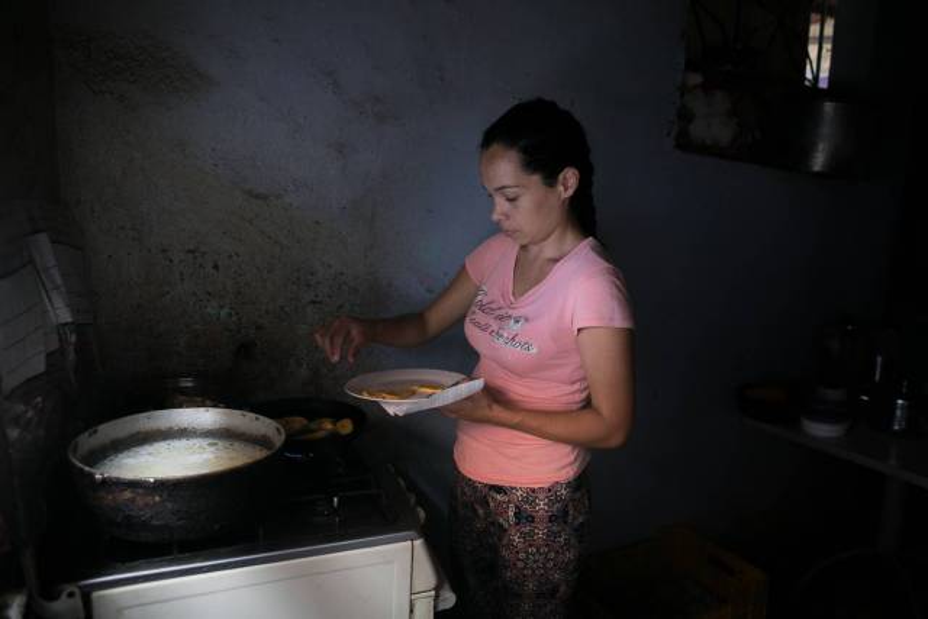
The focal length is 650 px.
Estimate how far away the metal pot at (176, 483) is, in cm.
108.7
